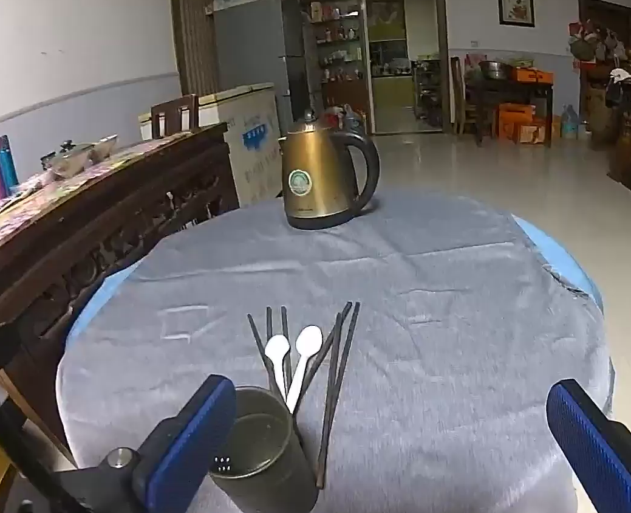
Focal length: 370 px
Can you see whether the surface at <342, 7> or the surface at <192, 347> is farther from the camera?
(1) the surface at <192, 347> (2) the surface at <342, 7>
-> 2
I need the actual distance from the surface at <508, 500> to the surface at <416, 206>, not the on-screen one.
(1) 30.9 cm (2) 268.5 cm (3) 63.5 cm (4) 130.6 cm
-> 3
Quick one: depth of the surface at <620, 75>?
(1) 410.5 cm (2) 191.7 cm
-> 2
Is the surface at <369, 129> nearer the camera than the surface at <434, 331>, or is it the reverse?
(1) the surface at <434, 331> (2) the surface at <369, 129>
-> 1
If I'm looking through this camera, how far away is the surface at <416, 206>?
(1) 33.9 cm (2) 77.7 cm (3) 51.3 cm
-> 2
